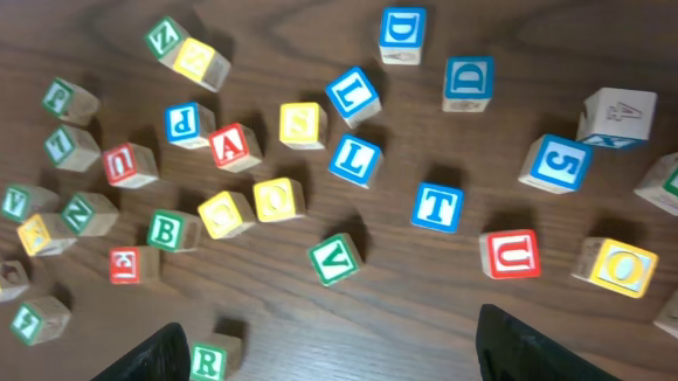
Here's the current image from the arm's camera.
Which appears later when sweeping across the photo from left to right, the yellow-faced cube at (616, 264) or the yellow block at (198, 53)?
The yellow-faced cube.
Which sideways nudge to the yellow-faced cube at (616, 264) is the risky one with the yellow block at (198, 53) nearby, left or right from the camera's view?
Left.
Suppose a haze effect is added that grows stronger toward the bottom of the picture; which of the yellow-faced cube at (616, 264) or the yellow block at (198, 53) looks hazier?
The yellow-faced cube.
